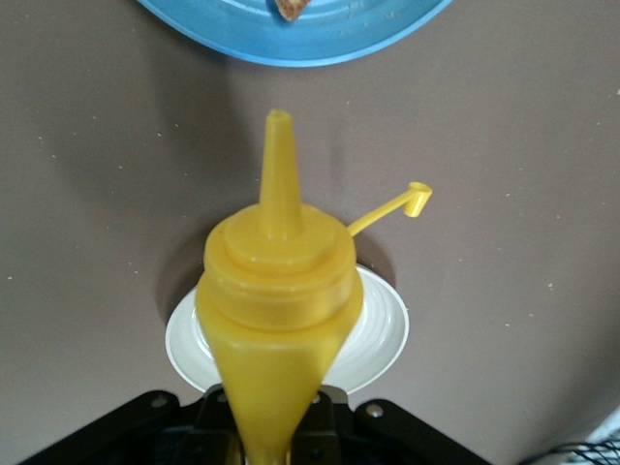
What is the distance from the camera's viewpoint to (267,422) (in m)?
0.10

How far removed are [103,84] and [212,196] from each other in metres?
0.09

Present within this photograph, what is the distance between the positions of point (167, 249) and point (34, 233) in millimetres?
85

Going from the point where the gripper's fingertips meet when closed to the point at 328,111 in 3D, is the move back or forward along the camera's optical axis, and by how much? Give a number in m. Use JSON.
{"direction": "forward", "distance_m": 0.059}

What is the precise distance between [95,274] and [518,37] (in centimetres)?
31.7

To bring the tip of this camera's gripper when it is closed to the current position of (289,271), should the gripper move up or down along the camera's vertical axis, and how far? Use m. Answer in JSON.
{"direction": "up", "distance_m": 0.050}

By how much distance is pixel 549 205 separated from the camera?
289 mm

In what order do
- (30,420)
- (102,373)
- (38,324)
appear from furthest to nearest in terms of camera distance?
(30,420), (102,373), (38,324)

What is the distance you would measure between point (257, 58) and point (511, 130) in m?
0.17

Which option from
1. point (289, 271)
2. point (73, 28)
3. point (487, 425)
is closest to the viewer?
point (289, 271)

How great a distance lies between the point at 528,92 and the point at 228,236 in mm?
222

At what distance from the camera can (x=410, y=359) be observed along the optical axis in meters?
0.40

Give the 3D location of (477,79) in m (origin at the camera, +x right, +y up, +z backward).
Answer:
(0.098, 0.091, -0.221)

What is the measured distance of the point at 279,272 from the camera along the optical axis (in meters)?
0.09

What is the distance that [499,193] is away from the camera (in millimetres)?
275

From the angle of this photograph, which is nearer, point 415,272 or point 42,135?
point 42,135

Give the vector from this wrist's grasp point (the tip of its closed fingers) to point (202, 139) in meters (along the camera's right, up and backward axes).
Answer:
(-0.055, 0.117, -0.060)

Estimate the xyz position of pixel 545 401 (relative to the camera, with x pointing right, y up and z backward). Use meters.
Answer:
(0.318, -0.229, -0.506)

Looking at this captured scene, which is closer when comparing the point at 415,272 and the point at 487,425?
the point at 415,272

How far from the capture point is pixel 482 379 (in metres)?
0.45

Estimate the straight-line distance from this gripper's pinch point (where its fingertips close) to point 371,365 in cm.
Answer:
21.4

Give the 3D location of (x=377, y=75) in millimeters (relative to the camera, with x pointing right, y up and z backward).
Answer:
(37, 91, -213)

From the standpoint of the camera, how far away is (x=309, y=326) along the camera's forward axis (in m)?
0.10

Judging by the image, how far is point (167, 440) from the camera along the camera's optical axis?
0.10 meters

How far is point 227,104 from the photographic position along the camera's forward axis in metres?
0.21

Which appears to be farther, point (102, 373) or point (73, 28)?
point (102, 373)

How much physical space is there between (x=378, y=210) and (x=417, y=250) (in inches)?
2.37
